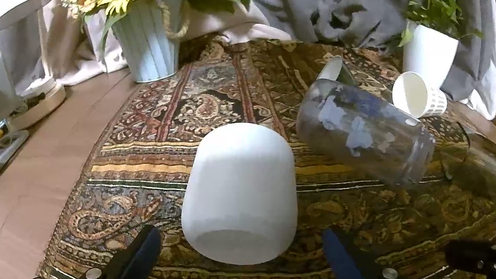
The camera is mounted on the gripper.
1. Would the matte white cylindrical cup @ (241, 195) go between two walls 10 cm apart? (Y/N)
Y
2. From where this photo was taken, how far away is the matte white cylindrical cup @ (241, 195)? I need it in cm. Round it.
approx. 11 cm
